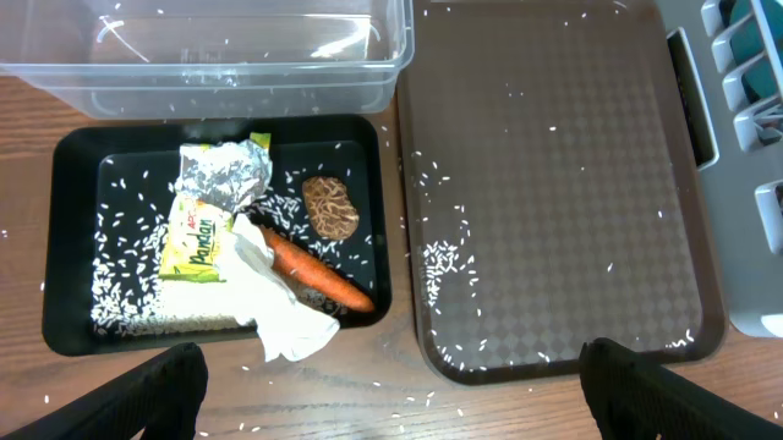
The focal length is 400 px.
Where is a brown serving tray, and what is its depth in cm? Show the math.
Position in the image: (547, 142)
Endpoints: (407, 197), (694, 165)
Size in the image = sqrt((694 - 407)**2 + (197 - 165)**2) = 289 px
Actual size ~ 29.9 cm
Depth = focal length * actual size / size in the image = 400 * 29.9 / 289 = 41.4 cm
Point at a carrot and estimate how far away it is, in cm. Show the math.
Position in the image: (297, 264)
Endpoints: (274, 251), (372, 310)
Size in the image = sqrt((372 - 274)**2 + (310 - 251)**2) = 114 px
Actual size ~ 9.8 cm
Depth = focal length * actual size / size in the image = 400 * 9.8 / 114 = 34.4 cm
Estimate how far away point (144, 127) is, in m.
0.342
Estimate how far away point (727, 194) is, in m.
0.379
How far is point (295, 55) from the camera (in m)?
0.405
